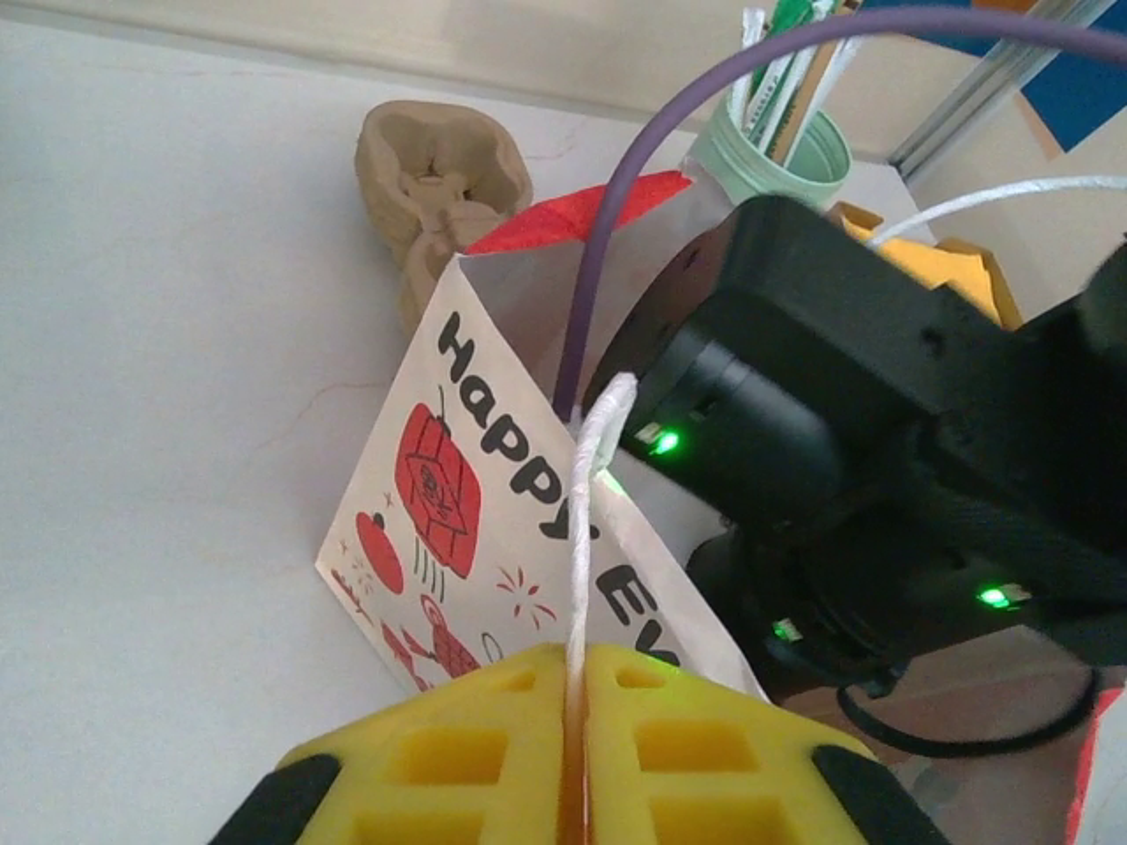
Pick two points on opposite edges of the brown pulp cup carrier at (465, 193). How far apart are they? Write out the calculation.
Physical span ~ 10.9 cm
Edges: (375, 224), (527, 173)
Apparent span = sqrt((527 - 375)**2 + (224 - 173)**2) = 160 px
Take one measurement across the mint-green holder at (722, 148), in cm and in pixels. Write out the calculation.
Physical span ~ 11.2 cm
Edges: (695, 139), (848, 174)
Apparent span = sqrt((848 - 695)**2 + (174 - 139)**2) = 157 px
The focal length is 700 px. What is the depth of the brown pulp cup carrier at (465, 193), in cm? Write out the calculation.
Depth = focal length * physical span / apparent span = 700 * 10.9 / 160 = 47.7 cm
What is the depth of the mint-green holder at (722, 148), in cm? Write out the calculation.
Depth = focal length * physical span / apparent span = 700 * 11.2 / 157 = 49.9 cm
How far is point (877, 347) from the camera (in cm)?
13.6
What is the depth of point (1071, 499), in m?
0.135
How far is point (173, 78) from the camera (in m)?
0.494
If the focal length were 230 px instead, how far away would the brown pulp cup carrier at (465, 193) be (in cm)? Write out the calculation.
Depth = focal length * physical span / apparent span = 230 * 10.9 / 160 = 15.7 cm
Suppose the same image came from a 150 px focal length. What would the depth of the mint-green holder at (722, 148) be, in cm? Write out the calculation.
Depth = focal length * physical span / apparent span = 150 * 11.2 / 157 = 10.7 cm
